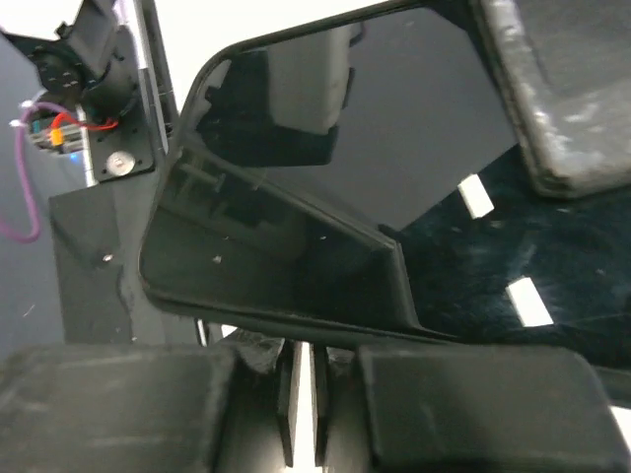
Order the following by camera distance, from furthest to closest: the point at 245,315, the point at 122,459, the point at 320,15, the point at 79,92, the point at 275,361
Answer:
the point at 320,15, the point at 79,92, the point at 245,315, the point at 275,361, the point at 122,459

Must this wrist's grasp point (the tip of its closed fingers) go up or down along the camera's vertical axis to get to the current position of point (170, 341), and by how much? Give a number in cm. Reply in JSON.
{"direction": "down", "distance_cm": 8.9}

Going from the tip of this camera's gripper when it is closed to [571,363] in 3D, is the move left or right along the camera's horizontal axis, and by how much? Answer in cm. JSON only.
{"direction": "right", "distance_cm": 2.6}

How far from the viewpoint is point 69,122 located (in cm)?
43.9

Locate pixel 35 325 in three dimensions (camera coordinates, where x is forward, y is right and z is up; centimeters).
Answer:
(39.8, -28.9, -9.4)

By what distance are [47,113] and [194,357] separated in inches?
20.97

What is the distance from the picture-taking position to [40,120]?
44.6 centimetres

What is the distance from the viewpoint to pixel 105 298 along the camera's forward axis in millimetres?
402

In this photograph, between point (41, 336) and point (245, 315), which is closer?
point (245, 315)

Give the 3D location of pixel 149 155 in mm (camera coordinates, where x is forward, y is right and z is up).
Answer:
(434, -184, 90)

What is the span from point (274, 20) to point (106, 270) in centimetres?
35.9

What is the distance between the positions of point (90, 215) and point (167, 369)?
456 millimetres

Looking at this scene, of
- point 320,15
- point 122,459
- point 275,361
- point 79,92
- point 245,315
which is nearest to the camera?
point 122,459

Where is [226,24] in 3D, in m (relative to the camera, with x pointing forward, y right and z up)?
(0.485, -0.110, 0.266)

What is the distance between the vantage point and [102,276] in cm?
40.7

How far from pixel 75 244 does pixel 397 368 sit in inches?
18.34

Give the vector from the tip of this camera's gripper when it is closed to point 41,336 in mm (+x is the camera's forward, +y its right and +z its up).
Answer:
(246, -277, -86)

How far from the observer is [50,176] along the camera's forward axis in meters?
0.438

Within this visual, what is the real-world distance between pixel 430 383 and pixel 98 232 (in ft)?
1.500

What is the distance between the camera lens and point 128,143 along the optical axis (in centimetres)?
43.8

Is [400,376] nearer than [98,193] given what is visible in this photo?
Yes

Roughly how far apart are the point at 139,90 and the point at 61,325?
0.907 ft

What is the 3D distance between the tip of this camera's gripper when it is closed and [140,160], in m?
0.357

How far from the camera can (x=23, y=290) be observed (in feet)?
1.337

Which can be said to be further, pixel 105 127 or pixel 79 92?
pixel 105 127

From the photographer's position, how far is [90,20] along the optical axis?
0.334 metres

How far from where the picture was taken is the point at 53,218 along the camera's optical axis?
424mm
